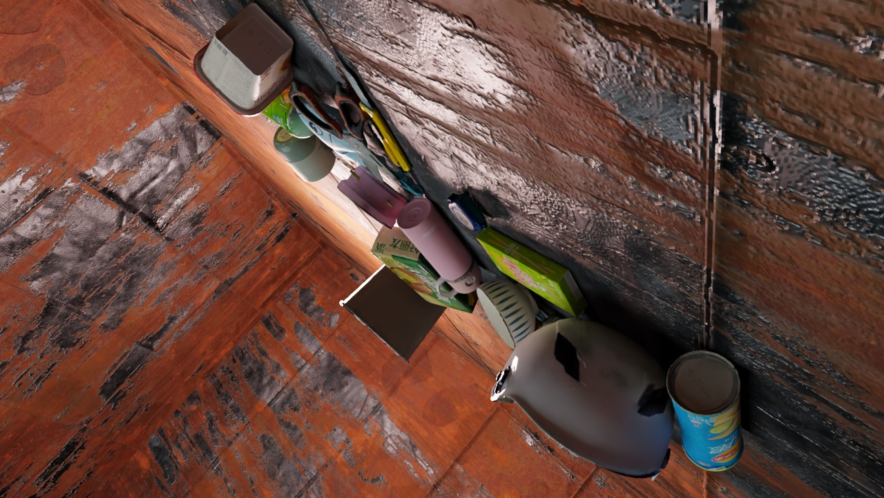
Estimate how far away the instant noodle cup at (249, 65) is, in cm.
87.4
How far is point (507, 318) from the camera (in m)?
0.980
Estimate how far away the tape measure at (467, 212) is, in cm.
84.7
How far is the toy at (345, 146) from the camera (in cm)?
97.2
